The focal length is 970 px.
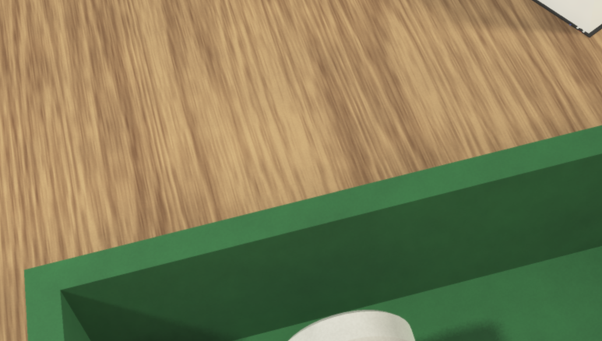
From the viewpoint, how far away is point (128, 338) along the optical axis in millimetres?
414

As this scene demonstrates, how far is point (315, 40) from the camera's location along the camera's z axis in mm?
547

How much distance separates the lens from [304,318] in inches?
17.07

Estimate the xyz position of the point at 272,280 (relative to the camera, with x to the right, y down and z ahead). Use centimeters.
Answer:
(-1.2, 4.6, 40.4)

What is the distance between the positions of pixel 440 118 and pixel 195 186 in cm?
13.1

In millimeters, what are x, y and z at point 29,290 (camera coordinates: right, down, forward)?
(-105, 46, 377)

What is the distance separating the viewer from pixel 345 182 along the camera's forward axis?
19.09 inches

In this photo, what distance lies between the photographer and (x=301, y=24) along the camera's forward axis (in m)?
0.56

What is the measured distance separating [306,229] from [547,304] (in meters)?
0.12

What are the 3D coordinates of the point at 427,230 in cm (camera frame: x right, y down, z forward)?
(5.2, 2.5, 40.1)

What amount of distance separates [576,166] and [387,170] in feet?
0.39

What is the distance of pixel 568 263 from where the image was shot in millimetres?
440

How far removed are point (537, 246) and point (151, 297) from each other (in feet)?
0.56

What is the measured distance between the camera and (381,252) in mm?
406

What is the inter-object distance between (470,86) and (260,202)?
0.422 ft

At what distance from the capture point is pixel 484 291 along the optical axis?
436 millimetres

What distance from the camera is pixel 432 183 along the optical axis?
0.39 meters
